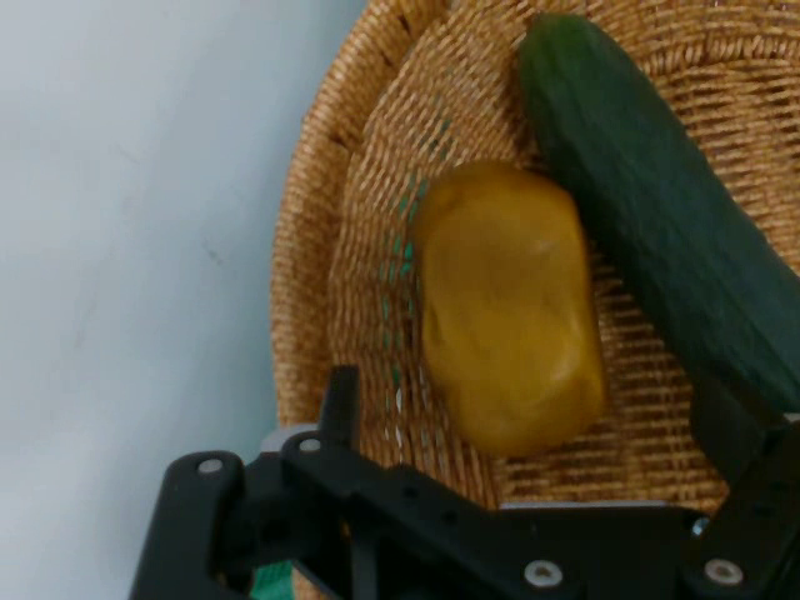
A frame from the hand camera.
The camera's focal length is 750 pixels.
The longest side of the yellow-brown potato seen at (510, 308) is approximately 9.0 centimeters.
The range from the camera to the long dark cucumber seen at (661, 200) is 20.9 centimeters.
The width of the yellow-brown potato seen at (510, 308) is 4.8 centimeters.
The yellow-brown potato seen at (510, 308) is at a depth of 21.0 centimeters.
